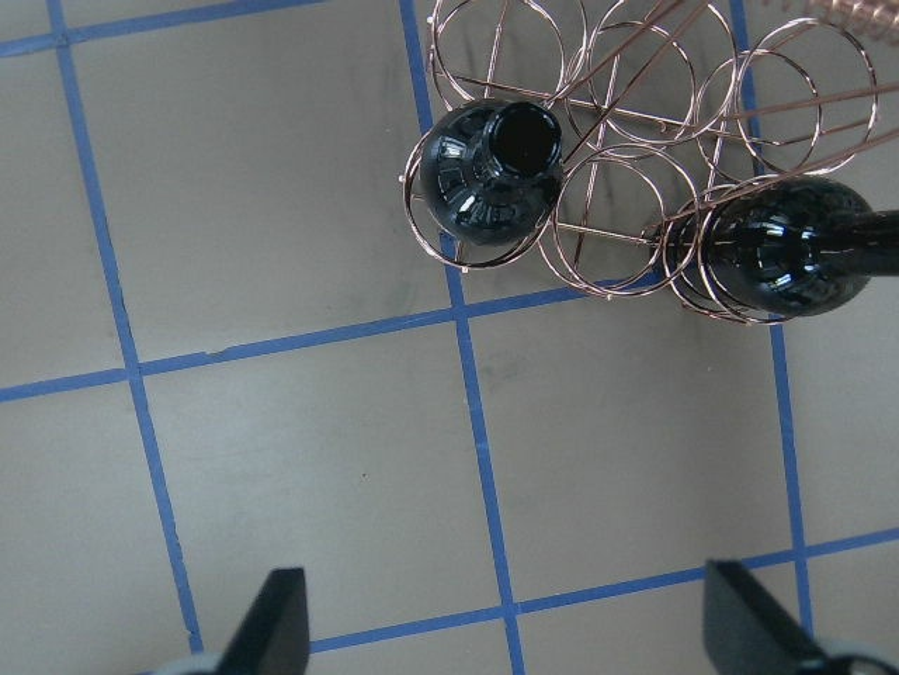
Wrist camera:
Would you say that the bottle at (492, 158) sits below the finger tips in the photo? No.
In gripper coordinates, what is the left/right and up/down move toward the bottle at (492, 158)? 0.1 inches right, then 4.4 inches up.
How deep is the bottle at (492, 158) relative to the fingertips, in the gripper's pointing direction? 3.1 inches.
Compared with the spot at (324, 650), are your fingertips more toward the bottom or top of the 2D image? Top.
